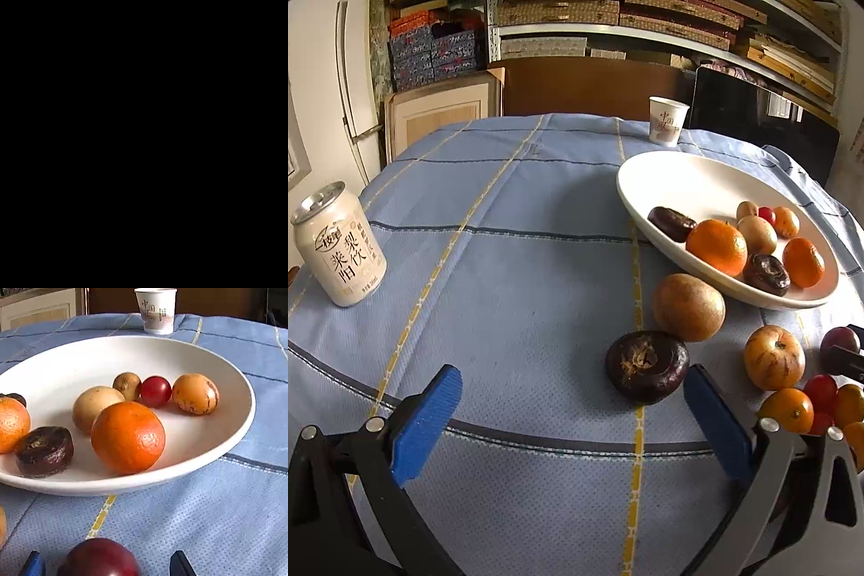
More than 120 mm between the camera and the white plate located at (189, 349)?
Yes.
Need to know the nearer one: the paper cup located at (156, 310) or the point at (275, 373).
The point at (275, 373).
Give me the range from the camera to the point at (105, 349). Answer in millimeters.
316 mm.
